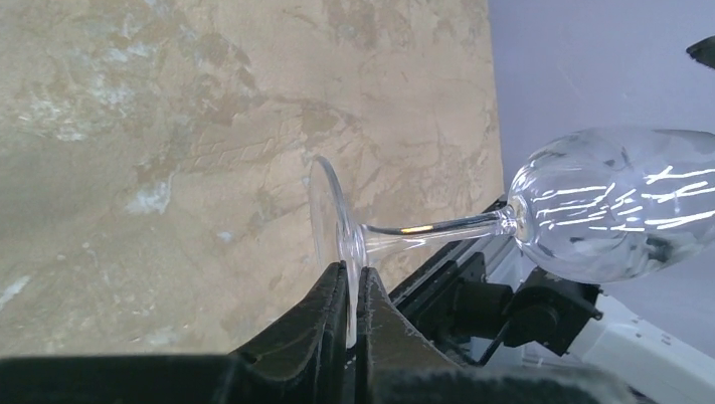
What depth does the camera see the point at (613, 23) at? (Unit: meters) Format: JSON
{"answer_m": 0.588}

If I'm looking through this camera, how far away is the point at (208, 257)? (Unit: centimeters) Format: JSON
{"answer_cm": 24.0}

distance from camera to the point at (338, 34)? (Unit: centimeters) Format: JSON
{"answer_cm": 33.3}

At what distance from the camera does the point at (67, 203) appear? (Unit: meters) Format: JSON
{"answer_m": 0.185}

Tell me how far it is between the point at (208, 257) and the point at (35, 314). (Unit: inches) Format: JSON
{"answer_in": 3.2}

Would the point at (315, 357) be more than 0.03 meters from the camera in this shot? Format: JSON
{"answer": true}

